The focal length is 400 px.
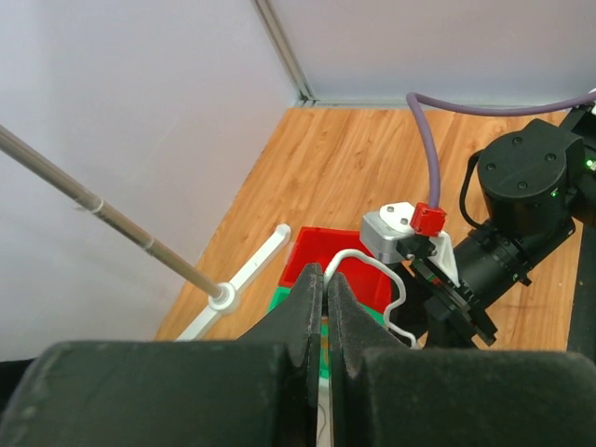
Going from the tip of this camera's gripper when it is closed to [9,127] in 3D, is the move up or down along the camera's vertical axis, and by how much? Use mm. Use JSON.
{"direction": "up", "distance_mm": 152}

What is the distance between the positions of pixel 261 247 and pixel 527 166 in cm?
60.6

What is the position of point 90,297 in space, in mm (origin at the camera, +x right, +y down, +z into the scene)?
(-352, 126, 706)

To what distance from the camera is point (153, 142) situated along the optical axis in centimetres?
76.6

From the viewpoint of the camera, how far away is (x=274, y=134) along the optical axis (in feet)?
3.42

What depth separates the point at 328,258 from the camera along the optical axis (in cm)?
75.7

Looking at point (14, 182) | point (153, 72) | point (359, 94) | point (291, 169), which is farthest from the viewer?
point (359, 94)

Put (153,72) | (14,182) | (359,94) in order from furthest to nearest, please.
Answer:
(359,94) → (153,72) → (14,182)

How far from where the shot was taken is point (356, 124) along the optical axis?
0.94 meters

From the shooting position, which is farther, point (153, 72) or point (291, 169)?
point (291, 169)

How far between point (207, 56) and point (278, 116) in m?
0.27

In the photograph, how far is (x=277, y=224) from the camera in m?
0.86

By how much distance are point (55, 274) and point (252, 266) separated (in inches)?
12.86

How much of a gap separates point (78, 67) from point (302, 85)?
22.88 inches

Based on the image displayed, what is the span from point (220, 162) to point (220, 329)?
36.6 cm

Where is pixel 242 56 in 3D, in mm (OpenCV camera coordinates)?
(-124, -378, 922)

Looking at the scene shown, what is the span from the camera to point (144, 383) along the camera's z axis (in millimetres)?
33

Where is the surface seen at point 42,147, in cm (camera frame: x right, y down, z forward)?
(-37.4, -11.1, 61.5)

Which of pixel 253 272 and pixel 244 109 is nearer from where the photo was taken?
pixel 253 272

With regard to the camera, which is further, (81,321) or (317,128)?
(317,128)

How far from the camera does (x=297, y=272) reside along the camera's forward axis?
2.313 feet

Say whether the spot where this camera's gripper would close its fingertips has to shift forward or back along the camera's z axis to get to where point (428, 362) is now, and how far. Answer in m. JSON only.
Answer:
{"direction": "back", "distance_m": 0.116}

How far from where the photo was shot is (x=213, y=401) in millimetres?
32

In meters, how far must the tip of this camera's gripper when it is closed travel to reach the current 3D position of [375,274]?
0.57

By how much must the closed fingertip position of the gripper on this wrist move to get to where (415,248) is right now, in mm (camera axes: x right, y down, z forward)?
(73, -3, 131)

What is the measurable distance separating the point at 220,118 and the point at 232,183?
0.15m

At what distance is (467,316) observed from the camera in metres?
0.30
